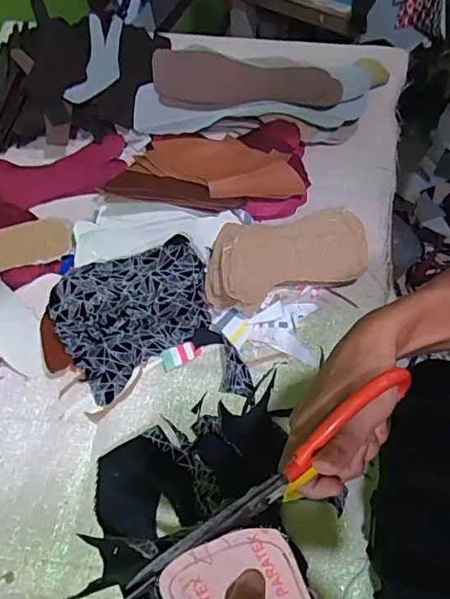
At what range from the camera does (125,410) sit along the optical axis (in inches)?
23.33

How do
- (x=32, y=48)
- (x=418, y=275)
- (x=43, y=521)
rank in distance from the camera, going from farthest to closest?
(x=418, y=275) → (x=32, y=48) → (x=43, y=521)

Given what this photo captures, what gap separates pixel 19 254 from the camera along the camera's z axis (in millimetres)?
654

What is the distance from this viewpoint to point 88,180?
711 millimetres

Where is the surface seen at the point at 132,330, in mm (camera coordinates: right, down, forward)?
(-102, 35, 599)

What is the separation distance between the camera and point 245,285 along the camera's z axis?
0.584 metres

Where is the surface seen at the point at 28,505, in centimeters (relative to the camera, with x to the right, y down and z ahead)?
(-20.4, 21.7, 56.4)

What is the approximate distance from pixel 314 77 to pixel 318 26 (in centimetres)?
41.1

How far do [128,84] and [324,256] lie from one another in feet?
1.168

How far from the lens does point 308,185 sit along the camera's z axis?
2.231 ft

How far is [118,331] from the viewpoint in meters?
0.595

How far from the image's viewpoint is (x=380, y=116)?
726 millimetres

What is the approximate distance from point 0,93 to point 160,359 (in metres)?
0.436

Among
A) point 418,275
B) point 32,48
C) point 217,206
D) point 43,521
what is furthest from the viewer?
point 418,275

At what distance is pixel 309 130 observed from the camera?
695mm

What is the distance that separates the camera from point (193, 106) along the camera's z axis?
0.707m

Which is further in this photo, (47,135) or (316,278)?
(47,135)

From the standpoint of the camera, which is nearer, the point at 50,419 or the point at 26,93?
the point at 50,419

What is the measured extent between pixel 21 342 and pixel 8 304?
51 mm

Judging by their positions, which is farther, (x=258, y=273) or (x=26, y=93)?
(x=26, y=93)

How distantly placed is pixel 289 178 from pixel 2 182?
37.1 centimetres

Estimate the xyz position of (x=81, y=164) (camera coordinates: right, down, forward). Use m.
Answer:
(-0.188, -0.180, 0.714)

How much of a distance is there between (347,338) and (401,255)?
3.347 feet
